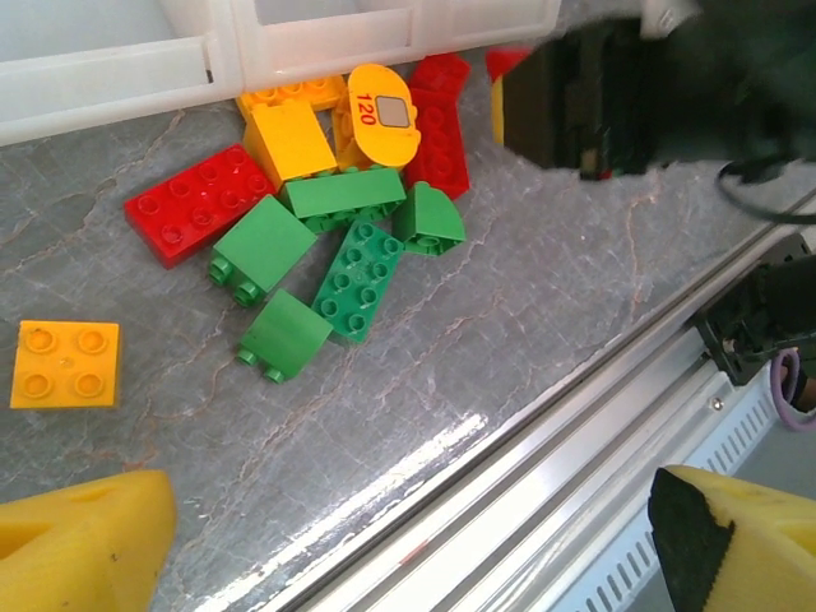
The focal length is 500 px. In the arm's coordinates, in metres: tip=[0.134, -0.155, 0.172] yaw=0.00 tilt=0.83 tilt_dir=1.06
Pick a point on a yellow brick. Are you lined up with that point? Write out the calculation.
Yellow brick: at (66, 366)
Where the gripper would land if lowered vertically: (249, 457)
Gap right in the picture ≈ -0.074 m
Gap up in the picture ≈ 0.036 m
Picture right, in the arm's axes = (cos(yaw), sin(yaw)) = (cos(0.00), sin(0.00)) = (1.000, 0.000)
Picture up, in the arm's axes = (-sin(yaw), cos(yaw)) = (0.000, 1.000)
Move = gap right · picture right + gap up · picture up = -0.074 · (1.000, 0.000) + 0.036 · (0.000, 1.000) = (-0.074, 0.036) m
Target = tip + move = (0.134, -0.155) + (-0.074, 0.036) = (0.060, -0.119) m
Length of the move = √((-0.074)² + 0.036²) = 0.082 m
Lined up (within 0.02 m)? 0.082 ≥ 0.02, so no
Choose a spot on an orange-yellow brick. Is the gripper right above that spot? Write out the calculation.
Orange-yellow brick: at (321, 94)
Where the gripper would land if lowered vertically: (249, 457)
Gap right in the picture ≈ 0.026 m
Gap up in the picture ≈ 0.199 m
Picture right, in the arm's axes = (cos(yaw), sin(yaw)) = (cos(0.00), sin(0.00)) = (1.000, 0.000)
Picture up, in the arm's axes = (-sin(yaw), cos(yaw)) = (0.000, 1.000)
Move = gap right · picture right + gap up · picture up = 0.026 · (1.000, 0.000) + 0.199 · (0.000, 1.000) = (0.026, 0.199) m
Target = tip + move = (0.134, -0.155) + (0.026, 0.199) = (0.160, 0.044) m
Length of the move = √(0.026² + 0.199²) = 0.201 m
Lined up (within 0.02 m)? 0.201 ≥ 0.02, so no
